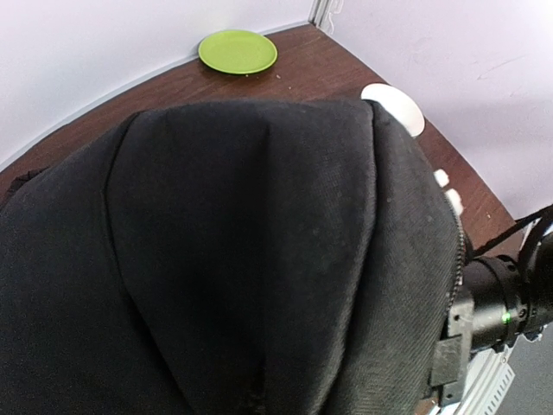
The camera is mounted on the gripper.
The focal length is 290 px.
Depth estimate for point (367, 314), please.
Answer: 66 millimeters
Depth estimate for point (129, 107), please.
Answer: 412 millimeters
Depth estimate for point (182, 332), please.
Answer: 84 millimeters
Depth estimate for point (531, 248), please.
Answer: 127 millimeters
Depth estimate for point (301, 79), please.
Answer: 511 millimeters
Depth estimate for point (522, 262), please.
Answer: 130 millimeters
